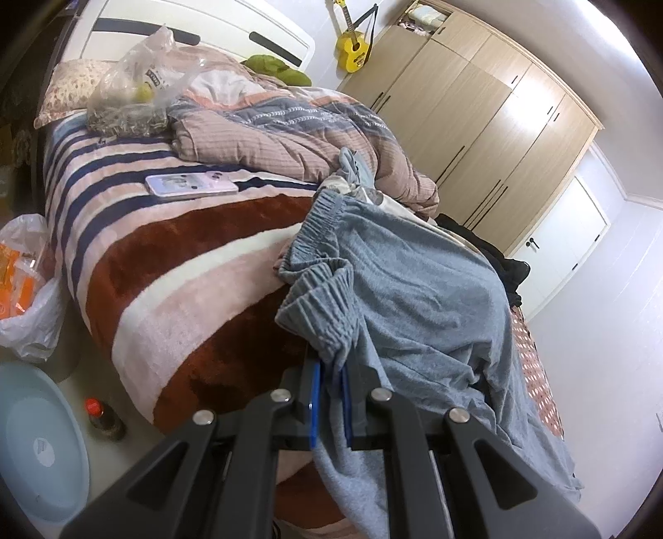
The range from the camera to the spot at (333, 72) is 1.664 metres.
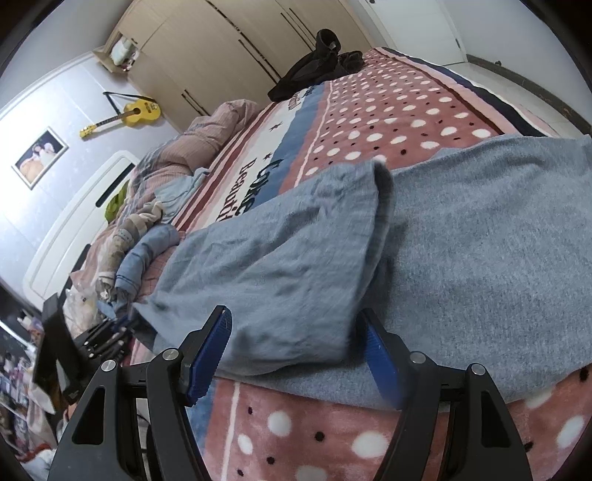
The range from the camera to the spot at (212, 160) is 0.984 metres.
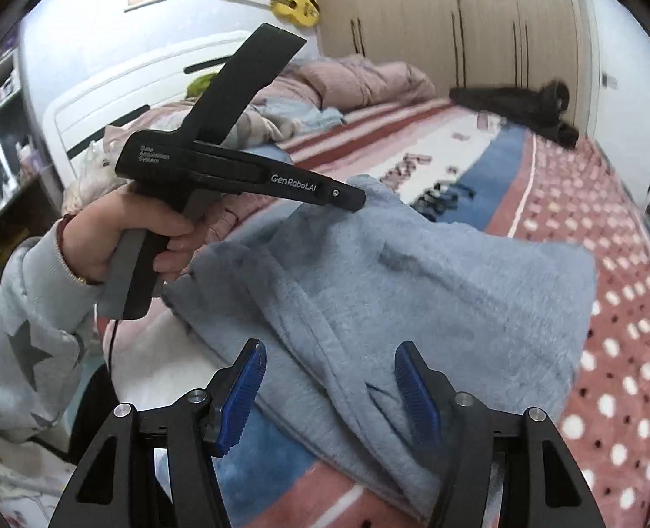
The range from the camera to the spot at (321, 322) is 0.157 metres.
